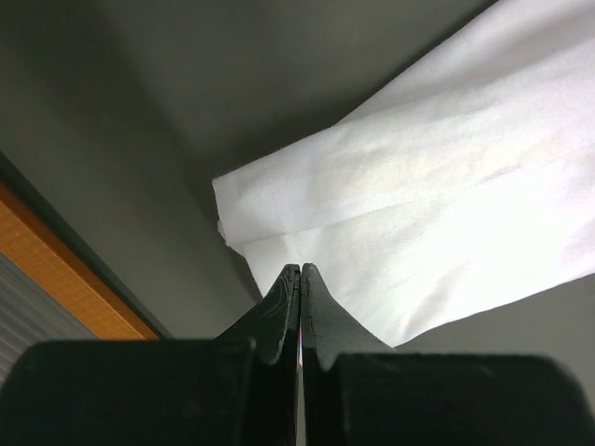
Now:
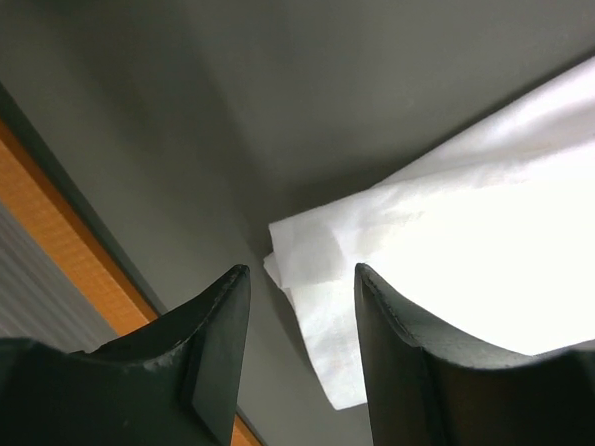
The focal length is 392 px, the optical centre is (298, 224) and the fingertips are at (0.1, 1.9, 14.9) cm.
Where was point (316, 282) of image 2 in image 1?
[265, 236]
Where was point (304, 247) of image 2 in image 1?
[249, 201]
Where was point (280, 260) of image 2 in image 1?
[224, 217]
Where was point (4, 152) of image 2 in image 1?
out of view
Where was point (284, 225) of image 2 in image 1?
[227, 180]
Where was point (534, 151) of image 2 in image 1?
[491, 75]
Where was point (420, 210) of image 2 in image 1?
[372, 151]
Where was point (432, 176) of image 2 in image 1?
[384, 112]
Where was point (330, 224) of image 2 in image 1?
[277, 174]
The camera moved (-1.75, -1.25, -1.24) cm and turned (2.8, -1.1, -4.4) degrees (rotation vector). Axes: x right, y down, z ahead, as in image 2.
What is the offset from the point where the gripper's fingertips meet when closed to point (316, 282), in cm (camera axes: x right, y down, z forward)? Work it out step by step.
Match in image 1: (265, 236)
Lens distortion: small
Corrected for the turn = (265, 236) rotated by (-2.8, 1.1, 4.4) degrees = (271, 253)
Disparity in x = 271 - 316 = -45 px
Pixels from centre = 271 - 298 = -27 px
Depth = (focal length * move right - pixels from centre * move ahead) / disparity = (392 * (-1.75) - (-27) * (-1.24)) / (-45) = (-686 - 33.48) / (-45) = -719.48 / (-45) = 16.0 cm
Right of the camera = (x - centre x) * depth / focal length = (316 - 298) * 16.0 / 392 = 0.7 cm
Down from the camera = (y - centre y) * depth / focal length = (282 - 224) * 16.0 / 392 = 2.4 cm
From the fingertips = (right, down, depth) - fingertips = (0.7, 2.4, 16.0) - (0.1, 1.9, 14.9) = (0.6, 0.5, 1.1) cm
Between the fingers? maybe
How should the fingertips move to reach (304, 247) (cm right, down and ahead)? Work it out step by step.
Match in image 1: (249, 201)
Lens distortion: small
Corrected for the turn = (249, 201) rotated by (-2.8, 1.1, 4.4) degrees = (258, 217)
Disparity in x = 258 - 304 = -46 px
Pixels from centre = 258 - 298 = -40 px
Depth = (focal length * move right - pixels from centre * move ahead) / disparity = (392 * (-1.75) - (-40) * (-1.24)) / (-46) = (-686 - 49.6) / (-46) = -735.6 / (-46) = 16.0 cm
Right of the camera = (x - centre x) * depth / focal length = (304 - 298) * 16.0 / 392 = 0.2 cm
Down from the camera = (y - centre y) * depth / focal length = (247 - 224) * 16.0 / 392 = 0.9 cm
From the fingertips = (right, down, depth) - fingertips = (0.2, 0.9, 16.0) - (0.1, 1.9, 14.9) = (0.1, -1.0, 1.1) cm
Between the fingers? maybe
